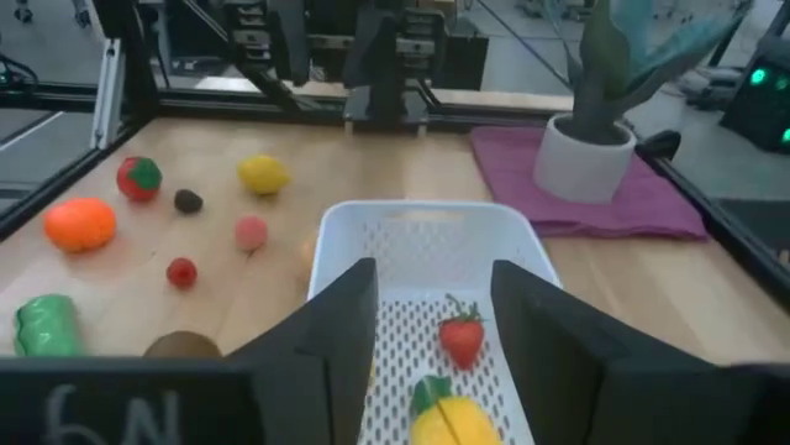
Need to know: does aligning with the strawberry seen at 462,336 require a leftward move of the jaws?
No.
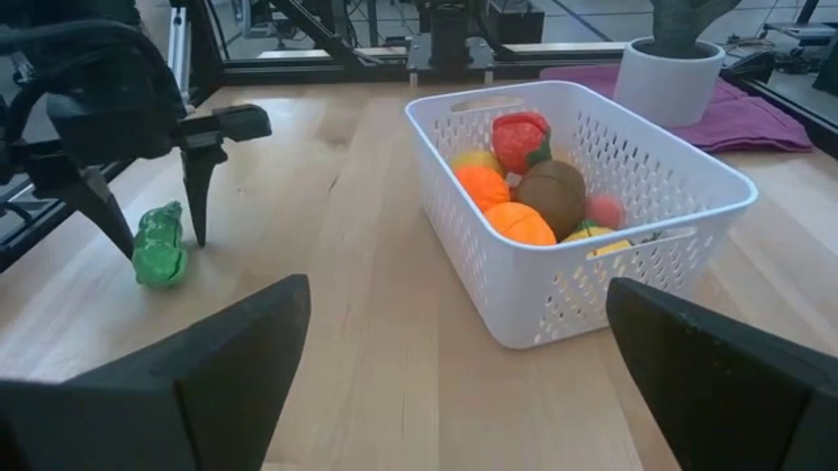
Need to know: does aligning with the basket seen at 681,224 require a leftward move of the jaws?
No.
